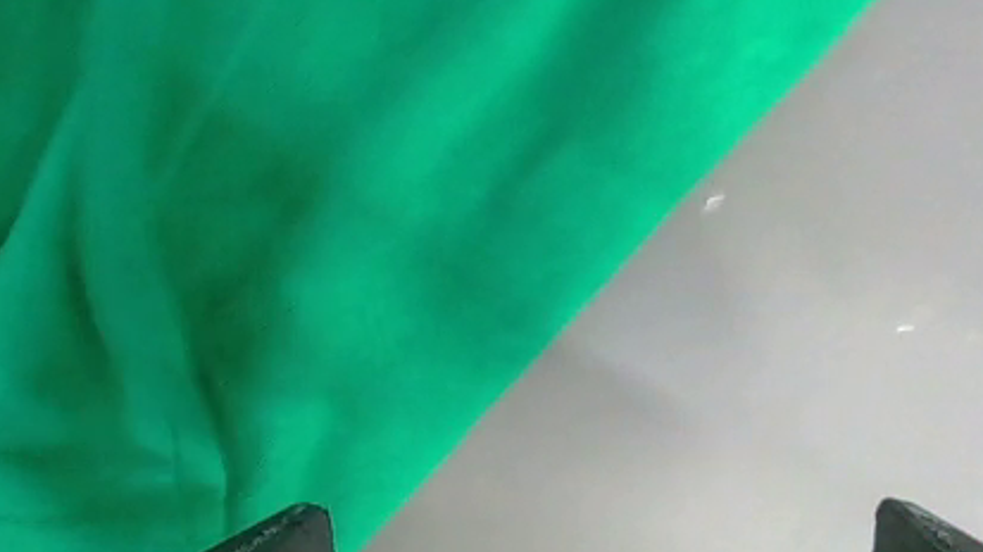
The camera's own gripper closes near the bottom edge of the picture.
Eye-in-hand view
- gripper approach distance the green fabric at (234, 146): 40 mm
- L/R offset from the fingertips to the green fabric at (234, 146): left: 56 mm
